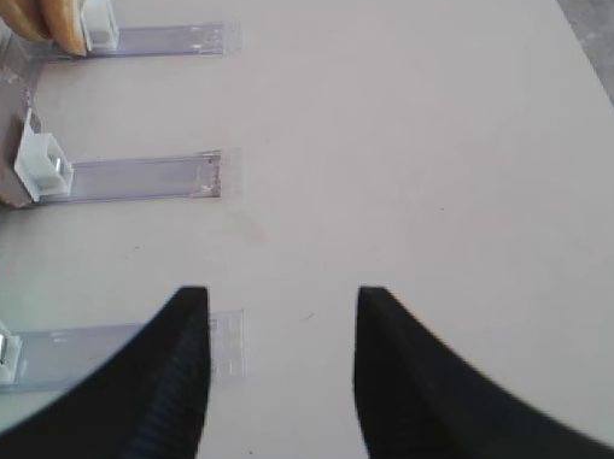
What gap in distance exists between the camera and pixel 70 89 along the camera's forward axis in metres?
0.410

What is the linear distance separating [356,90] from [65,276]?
0.232 m

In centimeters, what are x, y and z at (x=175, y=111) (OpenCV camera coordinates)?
(-9.1, -8.2, 40.3)

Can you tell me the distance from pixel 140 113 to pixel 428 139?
19.8cm

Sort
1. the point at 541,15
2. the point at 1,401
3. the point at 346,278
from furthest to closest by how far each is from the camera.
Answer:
the point at 541,15 > the point at 346,278 > the point at 1,401

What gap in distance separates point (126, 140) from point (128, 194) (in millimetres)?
47

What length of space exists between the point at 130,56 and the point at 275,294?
227 millimetres

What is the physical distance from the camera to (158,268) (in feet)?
1.093

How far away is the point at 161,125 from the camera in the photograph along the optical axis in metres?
0.395

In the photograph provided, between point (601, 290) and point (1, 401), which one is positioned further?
point (601, 290)

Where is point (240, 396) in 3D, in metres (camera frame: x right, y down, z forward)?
(-0.033, 0.083, 0.296)

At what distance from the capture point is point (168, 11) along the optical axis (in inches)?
18.40

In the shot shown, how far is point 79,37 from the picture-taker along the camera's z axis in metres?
0.388

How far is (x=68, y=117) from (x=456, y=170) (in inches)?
10.37

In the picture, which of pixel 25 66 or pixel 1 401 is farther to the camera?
pixel 25 66

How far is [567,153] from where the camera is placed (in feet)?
1.305

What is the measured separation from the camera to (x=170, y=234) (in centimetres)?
34.6

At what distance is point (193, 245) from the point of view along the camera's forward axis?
34.2cm

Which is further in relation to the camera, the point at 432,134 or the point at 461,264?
the point at 432,134

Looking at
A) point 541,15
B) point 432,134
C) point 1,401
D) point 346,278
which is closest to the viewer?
point 1,401

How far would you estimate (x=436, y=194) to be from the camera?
372 millimetres

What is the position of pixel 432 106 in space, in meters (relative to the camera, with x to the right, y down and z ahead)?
(0.088, -0.087, 0.417)

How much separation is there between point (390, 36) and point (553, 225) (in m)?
0.194
